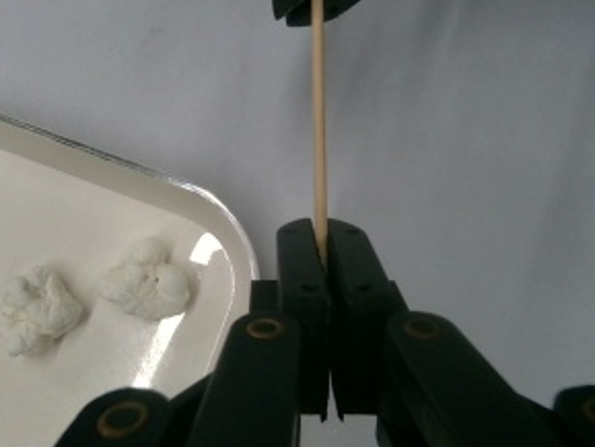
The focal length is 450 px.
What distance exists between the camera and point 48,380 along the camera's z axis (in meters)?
0.134

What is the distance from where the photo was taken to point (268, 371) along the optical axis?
0.201 ft

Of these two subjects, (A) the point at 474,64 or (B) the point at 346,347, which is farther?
(A) the point at 474,64

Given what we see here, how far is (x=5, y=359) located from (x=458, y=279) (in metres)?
0.144

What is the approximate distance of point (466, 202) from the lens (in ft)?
0.470

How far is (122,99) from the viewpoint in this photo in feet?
0.483

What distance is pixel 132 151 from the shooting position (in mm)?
145

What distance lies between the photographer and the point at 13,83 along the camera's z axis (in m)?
0.148

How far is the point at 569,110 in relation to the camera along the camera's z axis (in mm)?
147

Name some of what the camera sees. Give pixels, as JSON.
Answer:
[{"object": "wooden skewer", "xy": [320, 118]}]

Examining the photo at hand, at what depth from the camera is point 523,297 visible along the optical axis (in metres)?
0.140

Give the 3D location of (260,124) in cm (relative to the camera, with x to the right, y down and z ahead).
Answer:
(-1.2, -3.2, 14.6)

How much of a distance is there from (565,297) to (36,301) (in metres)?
0.158

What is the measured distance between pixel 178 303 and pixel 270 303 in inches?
2.22

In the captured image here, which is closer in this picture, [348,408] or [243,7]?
[348,408]

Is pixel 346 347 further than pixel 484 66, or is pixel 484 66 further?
pixel 484 66

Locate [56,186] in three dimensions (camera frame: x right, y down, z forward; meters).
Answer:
(-0.078, -0.012, 0.141)
